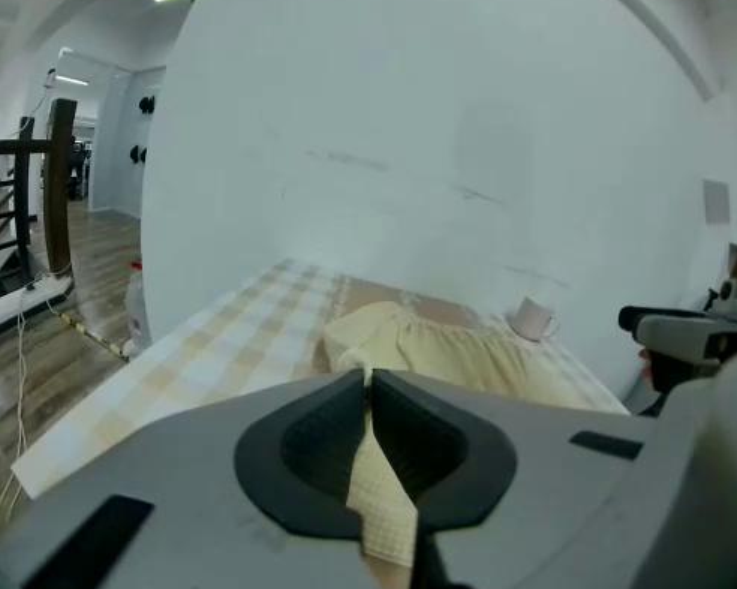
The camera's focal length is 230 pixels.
distance from camera to the spot at (415,399) in centimeters? Roughly is fine. About 8 cm.
Looking at this photo, what's the depth of the spot at (408,53) in centimeters? Roughly is fine. Approximately 35 cm.
Farther one, the spot at (495,123) or the spot at (495,318)? The spot at (495,318) is more distant.
Is the spot at (554,156) more distant from the camera than 20 cm? Answer yes or no. yes
How far off is the spot at (328,207) from whoever took this picture in centimeters? Roughly is fine. Around 51 cm.
Find the depth of the spot at (346,174). Give it in centimeters. Roughly is fine. About 48 cm from the camera.
